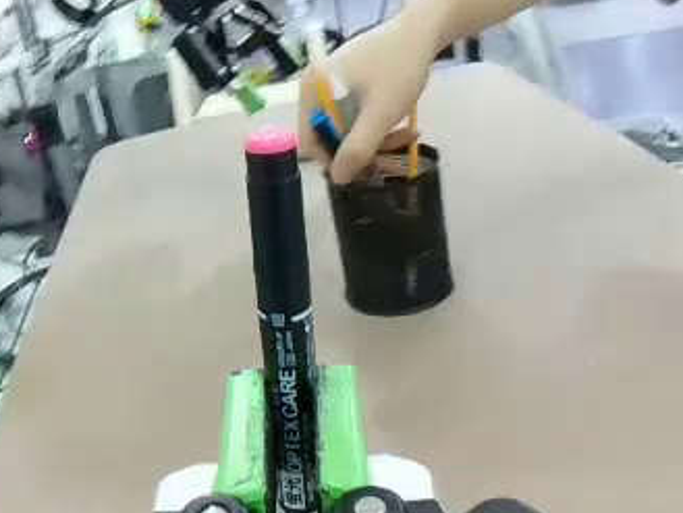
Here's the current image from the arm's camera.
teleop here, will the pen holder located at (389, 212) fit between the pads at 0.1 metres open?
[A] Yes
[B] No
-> [A]
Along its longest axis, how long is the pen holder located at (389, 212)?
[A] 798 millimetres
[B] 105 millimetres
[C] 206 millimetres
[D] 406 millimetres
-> [B]
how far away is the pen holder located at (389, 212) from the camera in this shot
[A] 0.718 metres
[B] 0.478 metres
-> [B]
